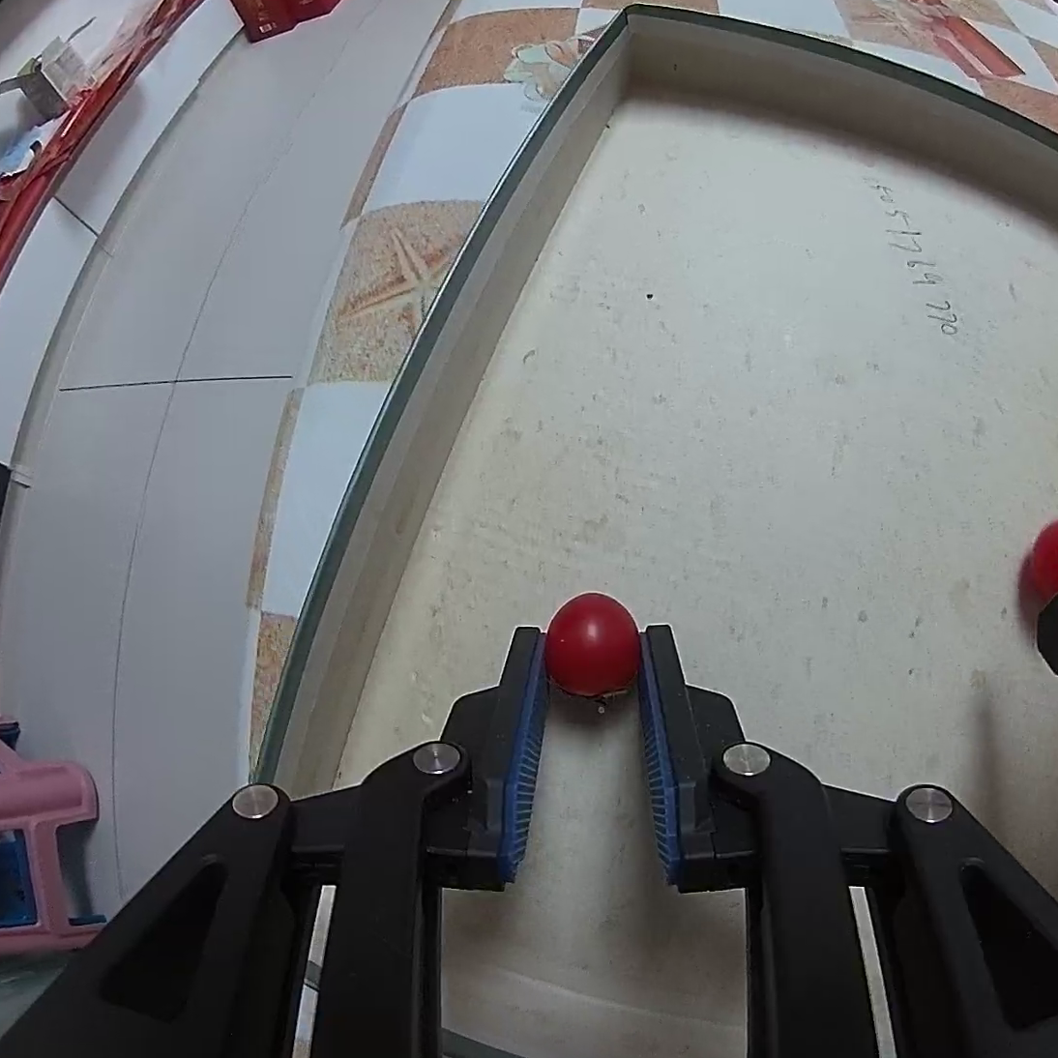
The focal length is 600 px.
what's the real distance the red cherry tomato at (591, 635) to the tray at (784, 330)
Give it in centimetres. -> About 9.7 centimetres apart.
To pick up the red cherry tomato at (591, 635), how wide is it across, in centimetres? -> Around 1.9 centimetres, I'd say.
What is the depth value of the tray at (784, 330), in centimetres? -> Approximately 15.3 centimetres.
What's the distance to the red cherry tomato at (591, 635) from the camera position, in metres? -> I'd say 0.118 metres.
